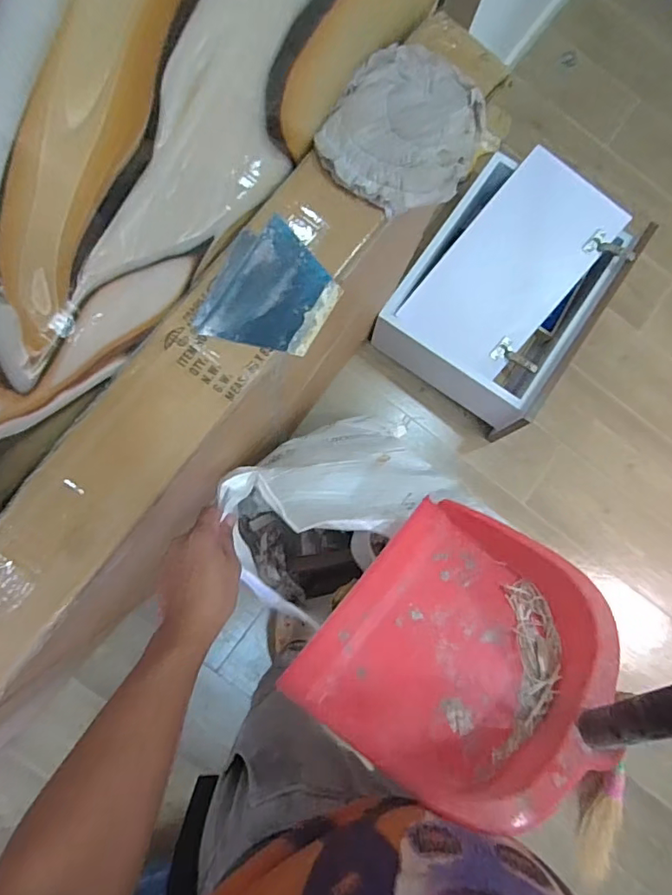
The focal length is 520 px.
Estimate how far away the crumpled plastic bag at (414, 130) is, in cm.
54.5
